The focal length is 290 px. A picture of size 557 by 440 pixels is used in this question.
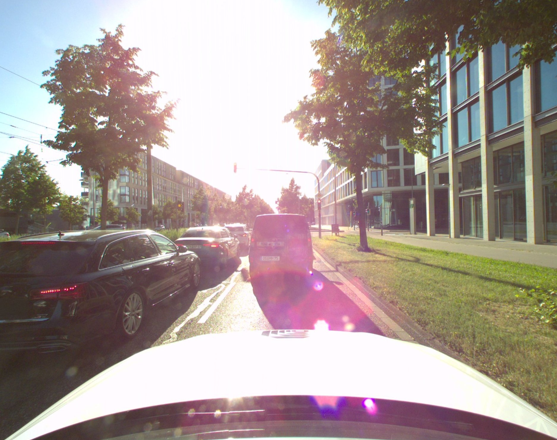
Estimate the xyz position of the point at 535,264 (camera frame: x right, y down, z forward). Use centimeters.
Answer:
(844, 145, 937)

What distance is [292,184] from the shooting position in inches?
2685

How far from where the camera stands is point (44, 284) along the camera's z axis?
10.0 feet

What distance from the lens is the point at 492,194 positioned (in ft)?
66.2

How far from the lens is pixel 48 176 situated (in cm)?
2360

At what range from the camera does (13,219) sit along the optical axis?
35.9 m

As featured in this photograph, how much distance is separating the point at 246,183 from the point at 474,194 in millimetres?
52298

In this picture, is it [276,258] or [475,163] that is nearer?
[276,258]

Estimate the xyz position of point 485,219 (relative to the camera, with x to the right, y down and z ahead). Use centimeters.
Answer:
(1489, -4, 2057)

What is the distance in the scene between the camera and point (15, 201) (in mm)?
33242

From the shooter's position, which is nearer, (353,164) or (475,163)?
(353,164)

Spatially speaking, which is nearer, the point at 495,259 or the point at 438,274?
the point at 438,274

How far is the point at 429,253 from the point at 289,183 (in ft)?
186

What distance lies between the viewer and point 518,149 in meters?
22.0

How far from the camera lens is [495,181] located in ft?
66.2

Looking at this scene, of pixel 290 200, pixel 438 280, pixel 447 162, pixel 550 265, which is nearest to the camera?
pixel 438 280

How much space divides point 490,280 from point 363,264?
334 cm

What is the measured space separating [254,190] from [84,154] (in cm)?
5758

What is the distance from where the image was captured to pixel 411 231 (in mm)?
33153

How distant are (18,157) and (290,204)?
4625cm

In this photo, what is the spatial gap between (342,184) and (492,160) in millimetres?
50041

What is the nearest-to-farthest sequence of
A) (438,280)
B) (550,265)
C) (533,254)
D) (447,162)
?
(438,280)
(550,265)
(533,254)
(447,162)

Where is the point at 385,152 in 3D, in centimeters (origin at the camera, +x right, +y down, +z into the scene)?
(503, -311, 1346)
